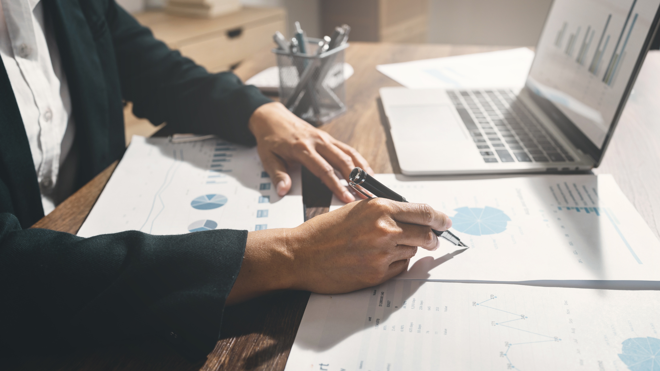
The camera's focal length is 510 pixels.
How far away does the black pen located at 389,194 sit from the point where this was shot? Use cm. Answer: ~43.8 cm
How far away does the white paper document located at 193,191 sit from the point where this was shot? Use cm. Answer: ~52.8 cm
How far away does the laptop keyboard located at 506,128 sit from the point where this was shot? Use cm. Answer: ~62.6 cm
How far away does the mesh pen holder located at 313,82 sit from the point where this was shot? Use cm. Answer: ~67.3 cm
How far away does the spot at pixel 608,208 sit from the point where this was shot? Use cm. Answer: ~48.5 cm
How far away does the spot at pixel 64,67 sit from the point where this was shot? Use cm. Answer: ~58.3 cm
